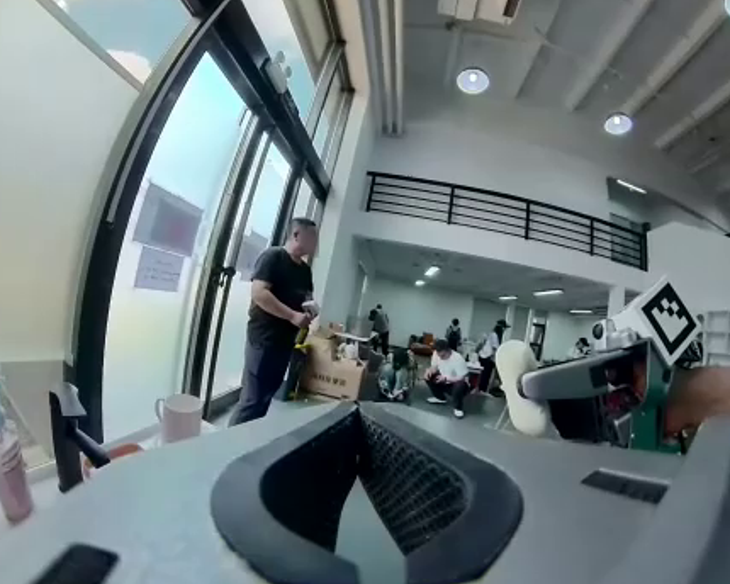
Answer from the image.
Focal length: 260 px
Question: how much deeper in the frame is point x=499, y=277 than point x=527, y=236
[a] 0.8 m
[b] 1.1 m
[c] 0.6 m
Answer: a

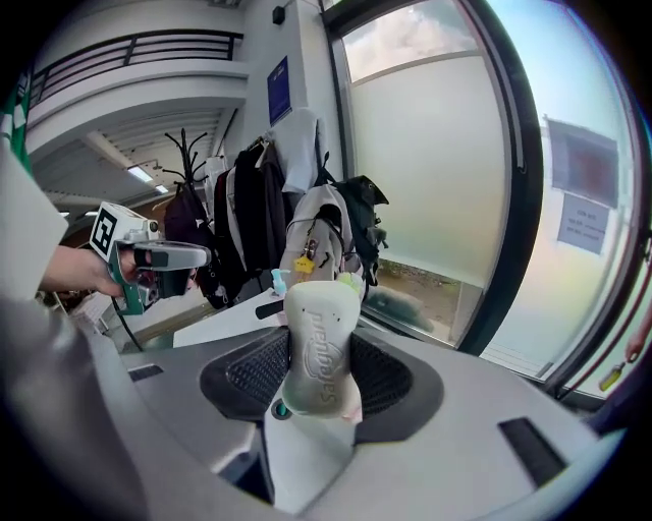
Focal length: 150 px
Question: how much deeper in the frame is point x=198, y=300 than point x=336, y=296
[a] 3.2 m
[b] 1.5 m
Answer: b

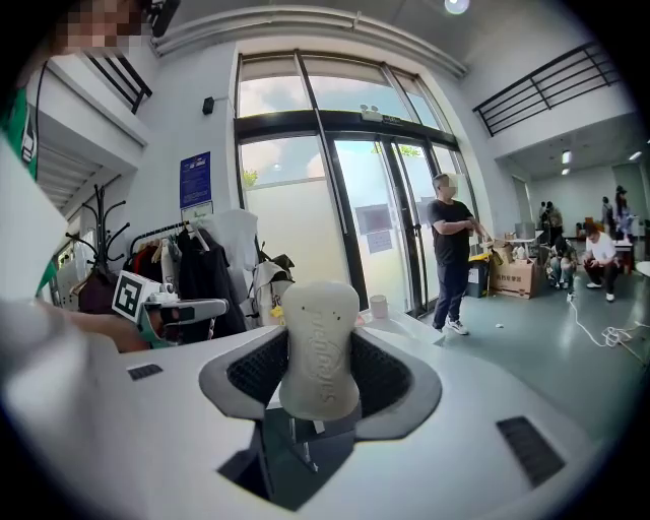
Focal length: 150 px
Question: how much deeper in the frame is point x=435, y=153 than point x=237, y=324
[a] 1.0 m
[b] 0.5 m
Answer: a

